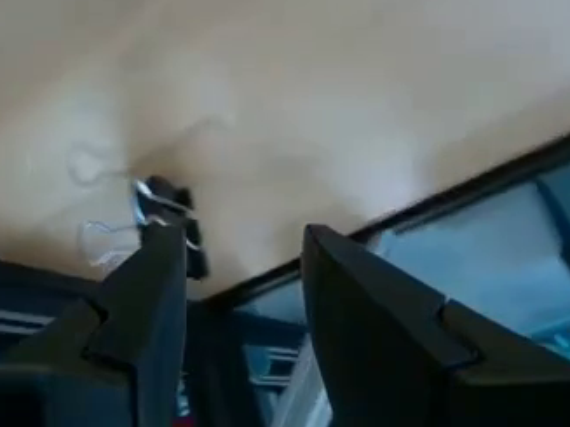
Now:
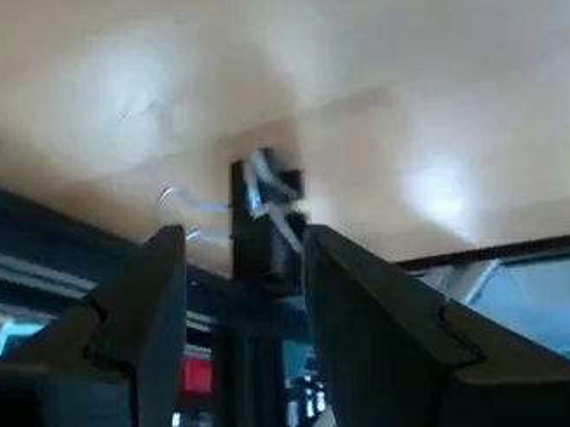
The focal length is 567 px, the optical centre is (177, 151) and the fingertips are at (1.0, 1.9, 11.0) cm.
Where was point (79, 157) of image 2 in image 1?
[16, 213]
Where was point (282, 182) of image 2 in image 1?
[171, 201]
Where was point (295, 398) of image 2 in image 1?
[263, 392]
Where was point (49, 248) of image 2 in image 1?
[5, 293]
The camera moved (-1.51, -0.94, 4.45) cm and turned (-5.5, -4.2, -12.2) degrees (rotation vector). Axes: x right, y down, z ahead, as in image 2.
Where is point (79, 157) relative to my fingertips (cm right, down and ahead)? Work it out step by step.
In image 1: (16, 213)
Lens distortion: small
Corrected for the turn = (16, 213) rotated by (5.5, 4.2, 12.2) degrees = (57, 128)
Shift in y = 128 - 157 = -29 px
Pixels from centre = 128 - 151 = -23 px
Depth = (focal length * move down - pixels from centre * move ahead) / shift = (567 * (-0.94) - (-23) * 4.45) / (-29) = (-532.98 - (-102.35)) / (-29) = -430.63 / (-29) = 14.8 cm
Right of the camera = (x - centre x) * depth / focal length = (79 - 177) * 14.8 / 567 = -2.6 cm
Down from the camera = (y - centre y) * depth / focal length = (157 - 151) * 14.8 / 567 = 0.2 cm
From the fingertips = (right, down, depth) - fingertips = (-2.6, 0.2, 14.8) - (1.0, 1.9, 11.0) = (-3.6, -1.7, 3.8) cm
Between the fingers? no
